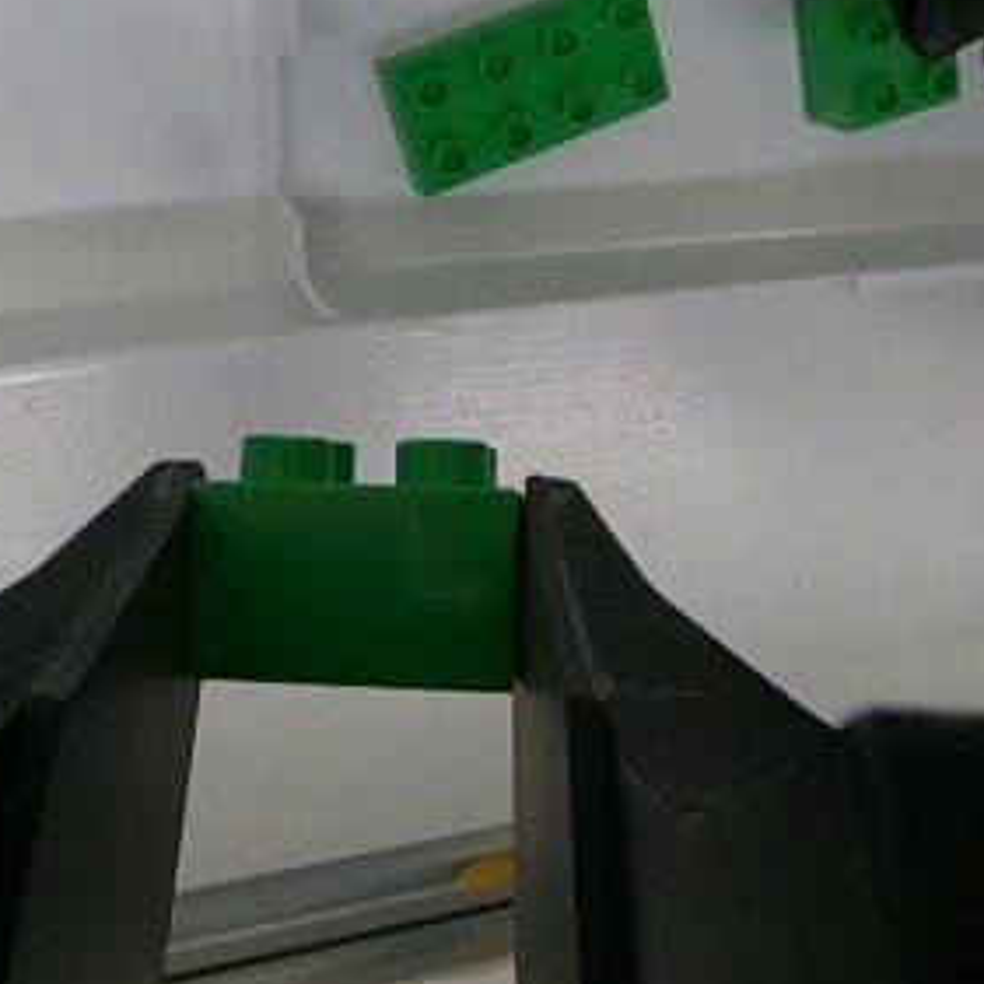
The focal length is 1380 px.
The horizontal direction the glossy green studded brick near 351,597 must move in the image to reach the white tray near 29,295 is left.
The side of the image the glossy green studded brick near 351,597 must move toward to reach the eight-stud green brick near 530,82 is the right.
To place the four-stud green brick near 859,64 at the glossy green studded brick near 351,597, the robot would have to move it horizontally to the left in the image.
